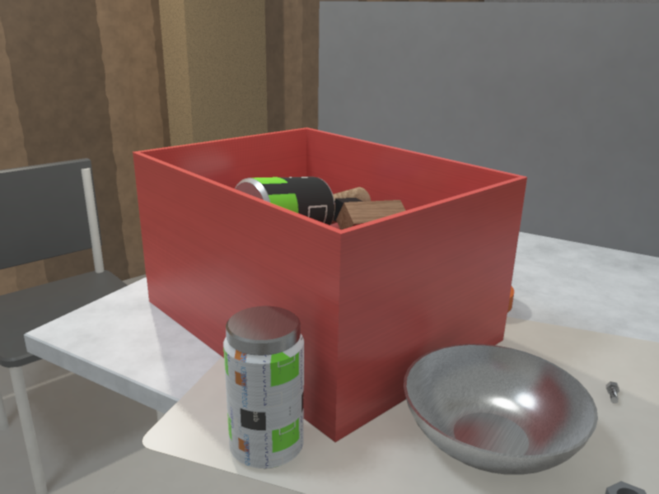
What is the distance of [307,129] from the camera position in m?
0.946

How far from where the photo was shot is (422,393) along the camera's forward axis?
60.7 centimetres

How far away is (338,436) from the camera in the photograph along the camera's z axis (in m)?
0.575

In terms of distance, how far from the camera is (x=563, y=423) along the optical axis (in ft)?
1.886

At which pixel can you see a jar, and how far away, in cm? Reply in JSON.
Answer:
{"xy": [264, 386], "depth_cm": 50.0}

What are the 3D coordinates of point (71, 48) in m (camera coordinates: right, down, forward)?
(-1.119, -0.859, 2.524)

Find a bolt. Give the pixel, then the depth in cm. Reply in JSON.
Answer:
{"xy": [613, 391], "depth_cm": 64.6}

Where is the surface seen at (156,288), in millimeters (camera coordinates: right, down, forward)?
(-241, 58, 815)

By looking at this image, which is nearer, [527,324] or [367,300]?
[367,300]

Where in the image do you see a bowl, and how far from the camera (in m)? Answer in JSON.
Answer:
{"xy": [499, 407], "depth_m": 0.621}

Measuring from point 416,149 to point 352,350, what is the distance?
74.3 cm

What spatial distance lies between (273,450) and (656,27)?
88.9cm

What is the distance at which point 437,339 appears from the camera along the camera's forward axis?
650 millimetres

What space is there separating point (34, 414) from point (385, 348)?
6.018 feet

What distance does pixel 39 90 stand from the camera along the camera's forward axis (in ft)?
8.155

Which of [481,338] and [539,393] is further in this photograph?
[481,338]

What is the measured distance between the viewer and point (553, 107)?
105.3 cm

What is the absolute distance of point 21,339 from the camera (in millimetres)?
1578

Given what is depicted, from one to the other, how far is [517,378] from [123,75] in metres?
2.557
